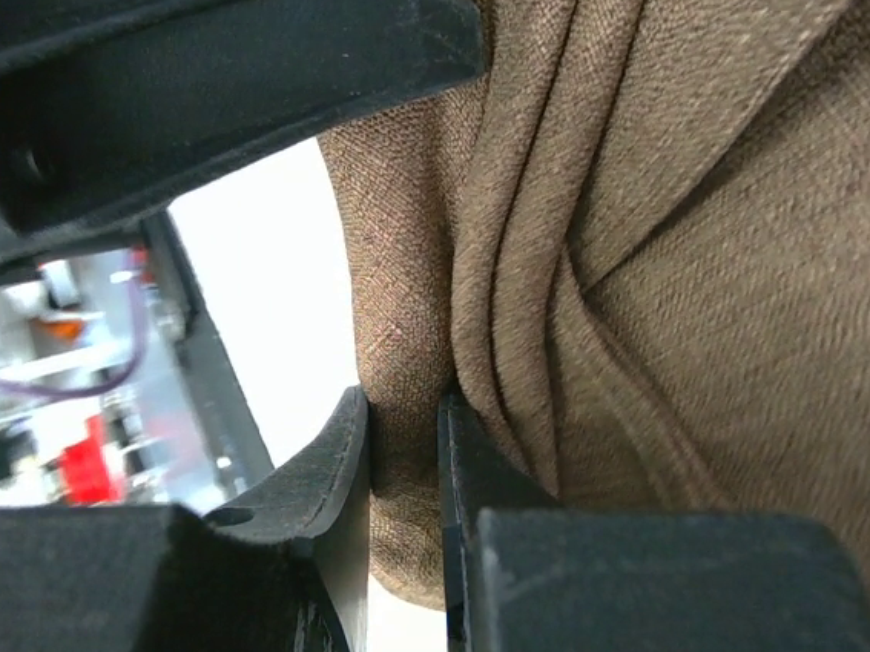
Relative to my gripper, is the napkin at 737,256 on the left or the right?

right

